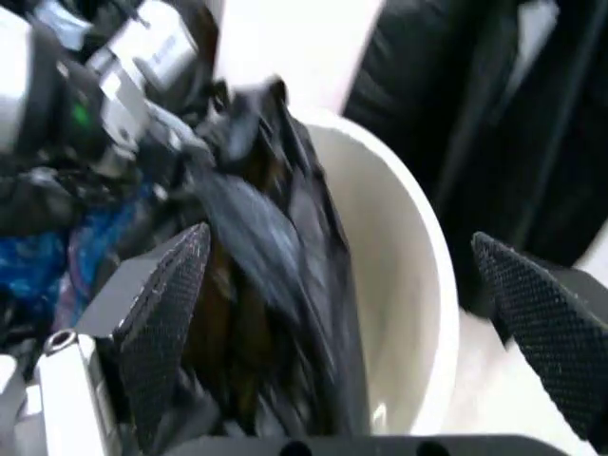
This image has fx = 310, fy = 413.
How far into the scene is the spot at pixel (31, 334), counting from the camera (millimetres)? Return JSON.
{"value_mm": 576}
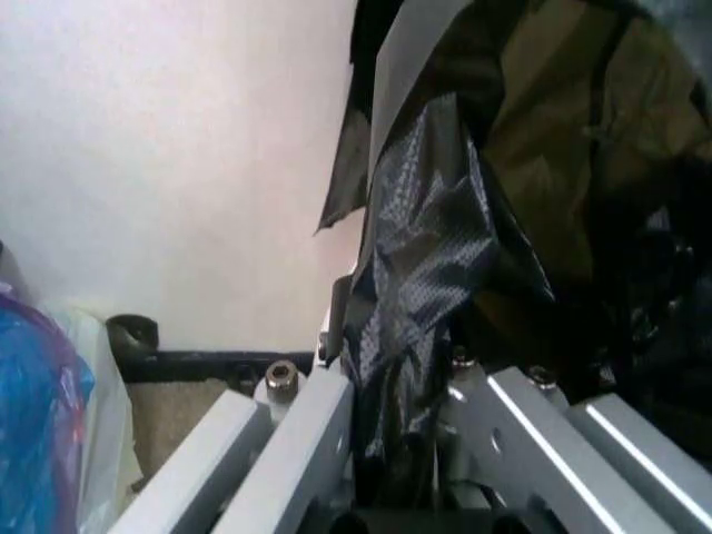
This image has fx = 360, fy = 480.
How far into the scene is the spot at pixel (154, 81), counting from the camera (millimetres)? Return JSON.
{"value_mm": 330}
